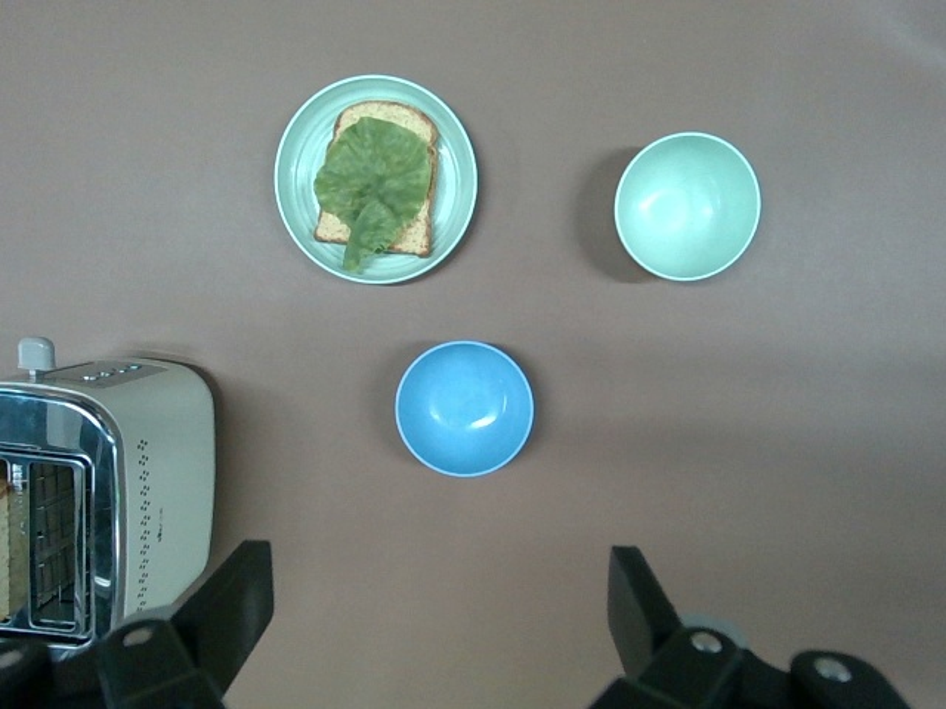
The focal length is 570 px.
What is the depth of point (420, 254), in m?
0.575
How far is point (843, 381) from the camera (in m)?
0.602
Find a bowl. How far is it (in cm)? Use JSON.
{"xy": [464, 409], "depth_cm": 60.9}
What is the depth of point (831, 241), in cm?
58.4
